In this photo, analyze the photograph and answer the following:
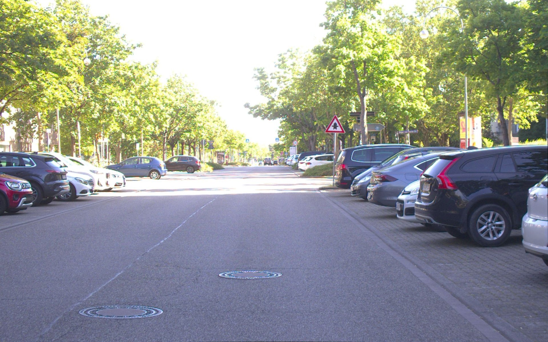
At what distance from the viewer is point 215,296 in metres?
10.4

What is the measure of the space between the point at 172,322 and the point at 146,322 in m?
0.25

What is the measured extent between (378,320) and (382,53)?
34188 millimetres

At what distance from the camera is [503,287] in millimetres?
10944

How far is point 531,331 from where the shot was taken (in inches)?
330

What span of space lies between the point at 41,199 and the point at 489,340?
19.1 m

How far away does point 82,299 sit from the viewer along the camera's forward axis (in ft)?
33.3

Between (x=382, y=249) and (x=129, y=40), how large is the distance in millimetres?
46356

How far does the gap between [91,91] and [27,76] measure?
1478 cm

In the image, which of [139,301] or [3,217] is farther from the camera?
[3,217]

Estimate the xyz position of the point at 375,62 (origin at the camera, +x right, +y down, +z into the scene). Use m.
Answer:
(4.46, -4.52, 42.31)

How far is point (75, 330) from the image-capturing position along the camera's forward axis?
8.45 metres

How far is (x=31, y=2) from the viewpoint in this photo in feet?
121

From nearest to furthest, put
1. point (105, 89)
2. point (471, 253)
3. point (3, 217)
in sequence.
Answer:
point (471, 253)
point (3, 217)
point (105, 89)

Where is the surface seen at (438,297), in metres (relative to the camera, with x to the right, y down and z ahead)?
(1.79, 1.39, 10.50)

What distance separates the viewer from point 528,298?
10.1 metres

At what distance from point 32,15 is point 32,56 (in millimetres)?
1739

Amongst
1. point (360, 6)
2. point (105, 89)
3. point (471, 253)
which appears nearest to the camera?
point (471, 253)

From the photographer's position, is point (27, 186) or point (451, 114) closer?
point (27, 186)

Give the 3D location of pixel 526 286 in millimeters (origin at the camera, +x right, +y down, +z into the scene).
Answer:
(2879, 1341, 11086)

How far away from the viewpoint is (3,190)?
24.7 meters

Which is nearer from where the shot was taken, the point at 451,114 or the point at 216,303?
the point at 216,303

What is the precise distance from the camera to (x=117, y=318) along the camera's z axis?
9.10m
